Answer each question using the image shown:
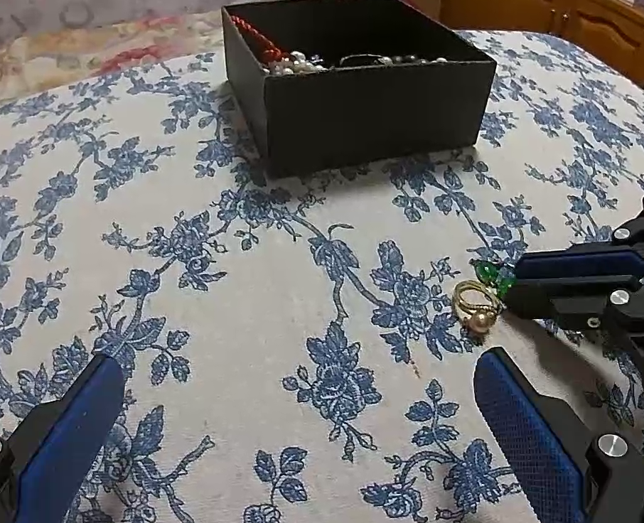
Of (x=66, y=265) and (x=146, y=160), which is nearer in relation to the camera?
(x=66, y=265)

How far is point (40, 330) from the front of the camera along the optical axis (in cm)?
15.1

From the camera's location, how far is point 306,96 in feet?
0.61

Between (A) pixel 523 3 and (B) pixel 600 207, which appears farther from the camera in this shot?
(A) pixel 523 3

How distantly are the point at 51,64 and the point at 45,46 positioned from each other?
0.12 meters

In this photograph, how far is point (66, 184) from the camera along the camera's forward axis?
21.1 centimetres

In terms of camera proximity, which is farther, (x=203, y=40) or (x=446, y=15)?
(x=446, y=15)

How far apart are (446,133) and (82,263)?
0.657 feet

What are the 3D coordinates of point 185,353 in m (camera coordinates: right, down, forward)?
(-0.049, 0.034, 0.152)

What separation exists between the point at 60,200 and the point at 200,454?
0.16 m

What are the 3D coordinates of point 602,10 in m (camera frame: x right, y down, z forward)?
(0.935, -0.793, 1.034)

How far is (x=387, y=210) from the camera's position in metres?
0.21

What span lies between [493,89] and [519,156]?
0.308 ft

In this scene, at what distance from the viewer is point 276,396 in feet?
0.47

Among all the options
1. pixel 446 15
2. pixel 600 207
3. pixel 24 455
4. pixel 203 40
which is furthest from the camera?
pixel 446 15

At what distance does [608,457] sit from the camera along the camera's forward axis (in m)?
0.07

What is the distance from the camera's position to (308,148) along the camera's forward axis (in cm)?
20.9

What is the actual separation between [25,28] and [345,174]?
81.55 inches

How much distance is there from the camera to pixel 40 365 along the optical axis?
0.14 m

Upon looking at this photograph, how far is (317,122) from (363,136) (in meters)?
0.03

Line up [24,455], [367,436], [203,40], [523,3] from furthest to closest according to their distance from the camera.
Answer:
[523,3], [203,40], [367,436], [24,455]

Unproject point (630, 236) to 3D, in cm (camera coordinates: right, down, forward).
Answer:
(12.4, -0.8, 14.3)

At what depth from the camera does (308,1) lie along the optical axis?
266 mm
